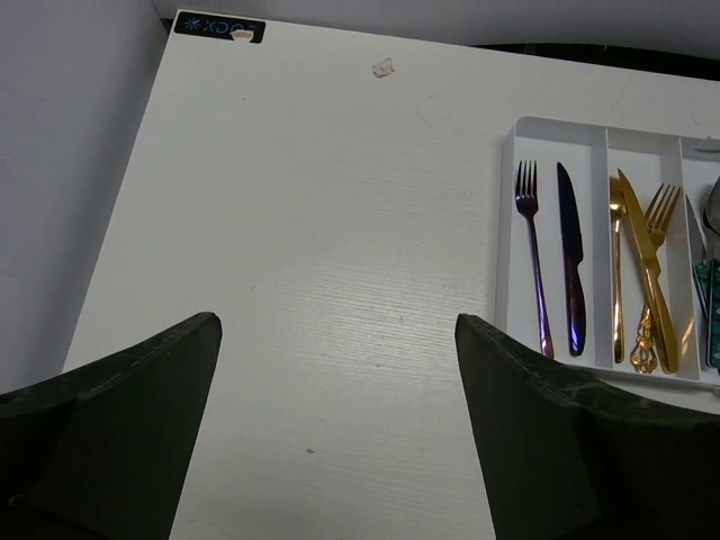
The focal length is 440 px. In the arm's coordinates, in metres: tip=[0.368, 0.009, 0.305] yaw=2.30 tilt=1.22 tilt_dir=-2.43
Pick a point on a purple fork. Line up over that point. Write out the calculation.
Purple fork: at (525, 185)
Spot straight below the gripper: (331, 391)
Error right in the image ~ 0.210 m
Error up in the image ~ 0.221 m
Image right, in the arm's axes = (cos(yaw), sin(yaw)) = (cos(2.30), sin(2.30)) = (-0.666, 0.746)
Image up, in the arm's axes = (-sin(yaw), cos(yaw)) = (-0.746, -0.666)
Move = error right * image right + error up * image up = 0.210 * (-0.666, 0.746) + 0.221 * (-0.746, -0.666) = (-0.305, 0.009) m
Target = tip + move = (0.368, 0.009) + (-0.305, 0.009) = (0.063, 0.018) m
Distance to move = sqrt((-0.305)**2 + 0.009**2) = 0.305 m
Already lined up (within 0.02 m)? 0.305 >= 0.02, so no
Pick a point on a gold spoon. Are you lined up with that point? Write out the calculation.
Gold spoon: at (619, 208)
Spot straight below the gripper: (331, 391)
Error right in the image ~ 0.307 m
Error up in the image ~ 0.191 m
Image right, in the arm's axes = (cos(yaw), sin(yaw)) = (cos(2.30), sin(2.30)) = (-0.666, 0.746)
Image up, in the arm's axes = (-sin(yaw), cos(yaw)) = (-0.746, -0.666)
Move = error right * image right + error up * image up = 0.307 * (-0.666, 0.746) + 0.191 * (-0.746, -0.666) = (-0.347, 0.102) m
Target = tip + move = (0.368, 0.009) + (-0.347, 0.102) = (0.021, 0.111) m
Distance to move = sqrt((-0.347)**2 + 0.102**2) = 0.362 m
Lined up (within 0.02 m)? 0.362 >= 0.02, so no
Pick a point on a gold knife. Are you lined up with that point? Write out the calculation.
Gold knife: at (644, 244)
Spot straight below the gripper: (331, 391)
Error right in the image ~ 0.324 m
Error up in the image ~ 0.150 m
Image right, in the arm's axes = (cos(yaw), sin(yaw)) = (cos(2.30), sin(2.30)) = (-0.666, 0.746)
Image up, in the arm's axes = (-sin(yaw), cos(yaw)) = (-0.746, -0.666)
Move = error right * image right + error up * image up = 0.324 * (-0.666, 0.746) + 0.150 * (-0.746, -0.666) = (-0.328, 0.142) m
Target = tip + move = (0.368, 0.009) + (-0.328, 0.142) = (0.040, 0.151) m
Distance to move = sqrt((-0.328)**2 + 0.142**2) = 0.357 m
Lined up (within 0.02 m)? 0.357 >= 0.02, so no
